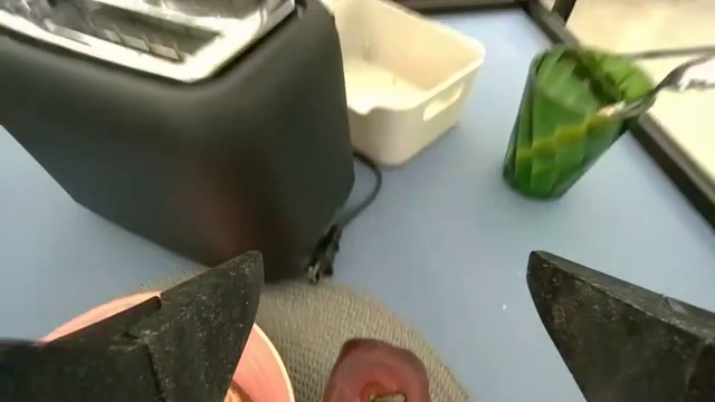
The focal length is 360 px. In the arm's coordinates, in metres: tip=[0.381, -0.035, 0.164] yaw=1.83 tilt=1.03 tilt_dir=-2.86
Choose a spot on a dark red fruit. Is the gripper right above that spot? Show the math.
Dark red fruit: pixel (378, 374)
Going straight down, the gripper lands at: (384, 355)
Offset right in the image: about -0.003 m
Offset up in the image: about -0.008 m
Image right, in the arm's axes = (cos(yaw), sin(yaw)) = (cos(1.83), sin(1.83)) = (-0.256, 0.967)
Image up, in the arm's axes = (-sin(yaw), cos(yaw)) = (-0.967, -0.256)
Move = offset right * image right + offset up * image up = -0.003 * (-0.256, 0.967) + (-0.008) * (-0.967, -0.256) = (0.009, -0.001) m
New position = tip + move = (0.381, -0.035) + (0.009, -0.001) = (0.390, -0.036) m
Distance to move = sqrt(0.009^2 + (-0.001)^2) = 0.009 m
Lined up (within 0.02 m)? 0.009 < 0.02, so yes
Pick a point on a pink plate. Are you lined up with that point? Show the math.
Pink plate: pixel (261, 379)
Going straight down, the gripper lands at: (384, 355)
Offset right in the image: about -0.080 m
Offset up in the image: about 0.000 m
Image right, in the arm's axes = (cos(yaw), sin(yaw)) = (cos(1.83), sin(1.83)) = (-0.256, 0.967)
Image up, in the arm's axes = (-sin(yaw), cos(yaw)) = (-0.967, -0.256)
Move = offset right * image right + offset up * image up = -0.080 * (-0.256, 0.967) + 0.000 * (-0.967, -0.256) = (0.020, -0.077) m
New position = tip + move = (0.381, -0.035) + (0.020, -0.077) = (0.401, -0.112) m
Distance to move = sqrt(0.020^2 + (-0.077)^2) = 0.080 m
Lined up (within 0.02 m)? 0.080 >= 0.02, so no
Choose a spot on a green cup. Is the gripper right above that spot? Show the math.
Green cup: pixel (582, 79)
Going straight down, the gripper lands at: (384, 355)
Offset right in the image: about 0.172 m
Offset up in the image: about 0.213 m
Image right, in the arm's axes = (cos(yaw), sin(yaw)) = (cos(1.83), sin(1.83)) = (-0.256, 0.967)
Image up, in the arm's axes = (-sin(yaw), cos(yaw)) = (-0.967, -0.256)
Move = offset right * image right + offset up * image up = 0.172 * (-0.256, 0.967) + 0.213 * (-0.967, -0.256) = (-0.250, 0.112) m
New position = tip + move = (0.381, -0.035) + (-0.250, 0.112) = (0.131, 0.077) m
Distance to move = sqrt((-0.250)^2 + 0.112^2) = 0.274 m
Lined up (within 0.02 m)? 0.274 >= 0.02, so no
